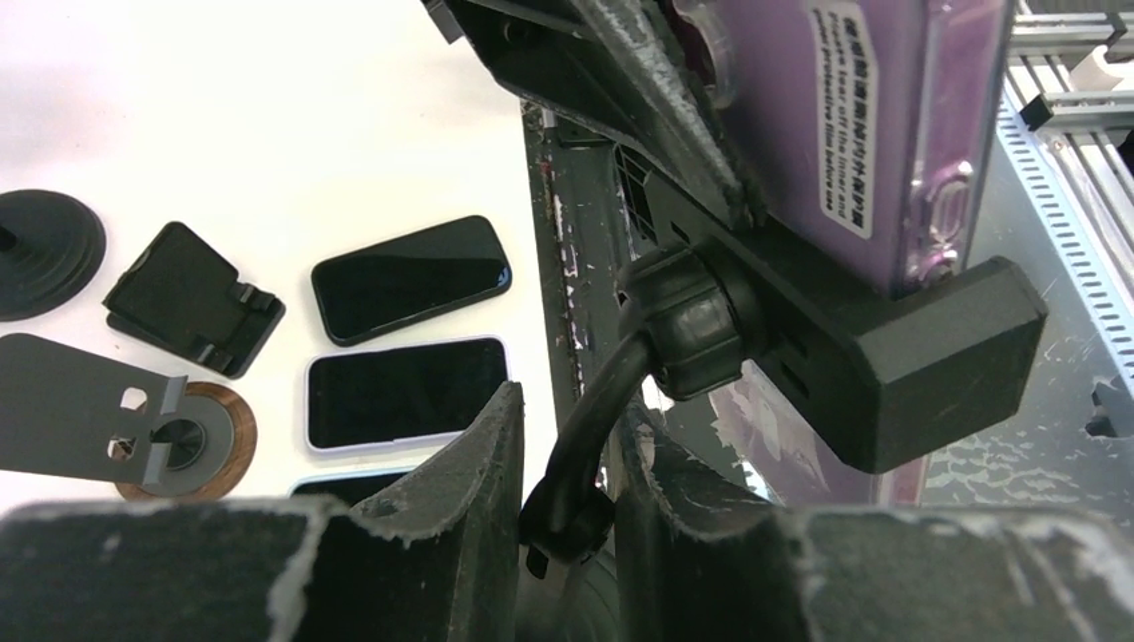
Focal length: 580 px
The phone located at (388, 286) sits 45.9cm from the camera.
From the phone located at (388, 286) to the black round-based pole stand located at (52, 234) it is 26.4cm.
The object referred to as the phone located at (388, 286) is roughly 15.0cm long.
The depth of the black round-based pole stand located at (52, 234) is 44.9cm.
